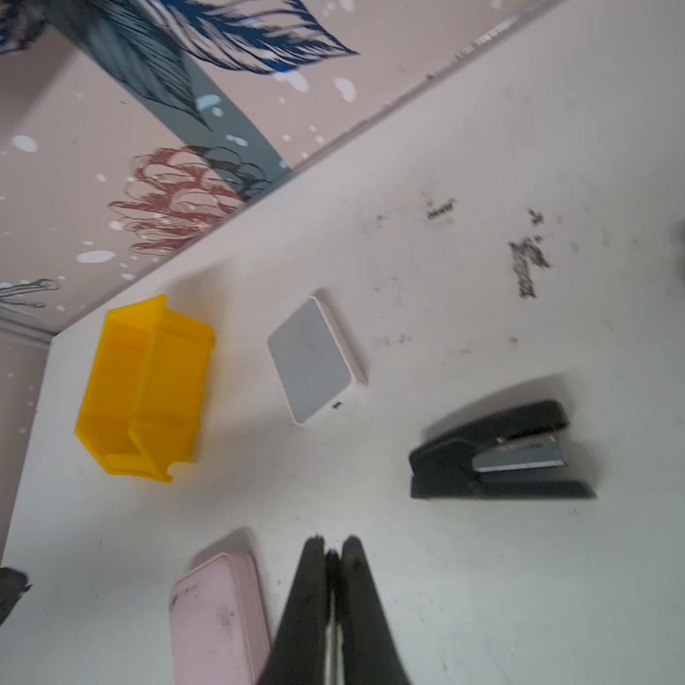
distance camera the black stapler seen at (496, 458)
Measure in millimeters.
240mm

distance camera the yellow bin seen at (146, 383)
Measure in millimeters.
387mm

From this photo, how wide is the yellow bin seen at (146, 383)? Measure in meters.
0.139m

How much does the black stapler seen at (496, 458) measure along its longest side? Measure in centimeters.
8.9cm

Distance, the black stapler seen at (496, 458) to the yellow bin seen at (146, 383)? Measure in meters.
0.327m

